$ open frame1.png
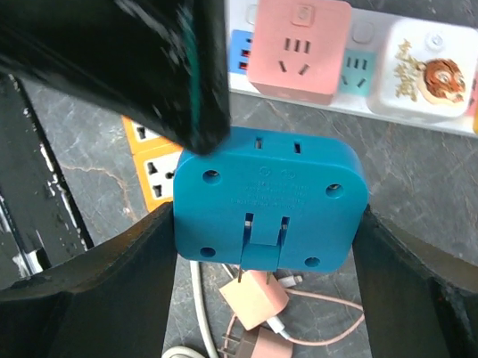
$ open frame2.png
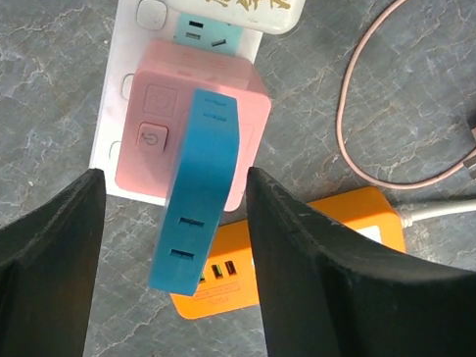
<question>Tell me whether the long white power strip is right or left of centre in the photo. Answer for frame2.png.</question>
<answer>left</answer>
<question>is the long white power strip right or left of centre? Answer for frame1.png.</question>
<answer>right</answer>
